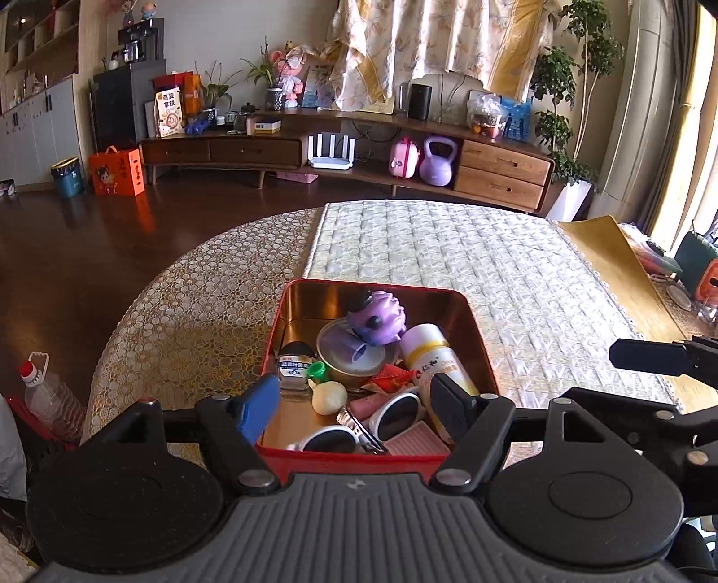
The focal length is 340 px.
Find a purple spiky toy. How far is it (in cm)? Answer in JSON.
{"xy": [377, 320], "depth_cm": 27.7}
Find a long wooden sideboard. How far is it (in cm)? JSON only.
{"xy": [502, 172], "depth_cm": 152.9}
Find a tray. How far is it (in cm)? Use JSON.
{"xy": [310, 304], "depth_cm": 33.5}
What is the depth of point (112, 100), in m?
1.491
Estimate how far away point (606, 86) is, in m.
1.181
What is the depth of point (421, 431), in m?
0.252
